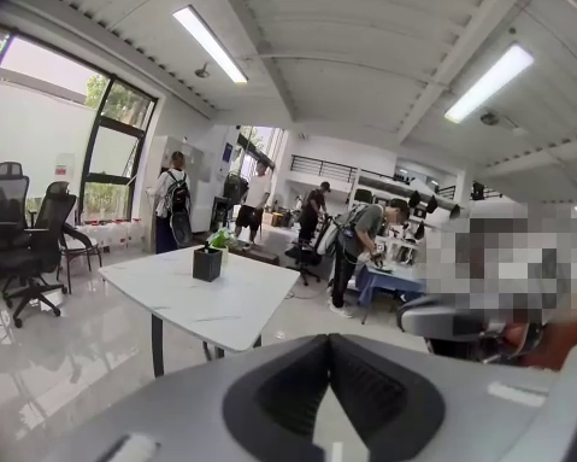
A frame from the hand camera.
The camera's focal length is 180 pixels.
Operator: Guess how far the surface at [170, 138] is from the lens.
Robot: roughly 260.7 cm
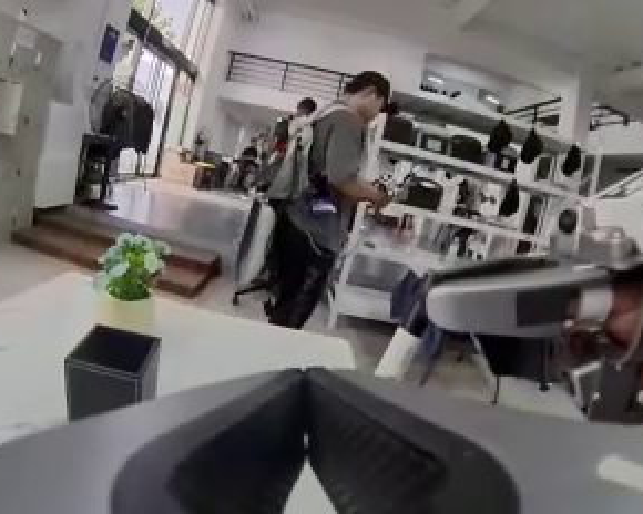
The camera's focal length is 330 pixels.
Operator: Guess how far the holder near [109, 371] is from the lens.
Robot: roughly 30.5 cm
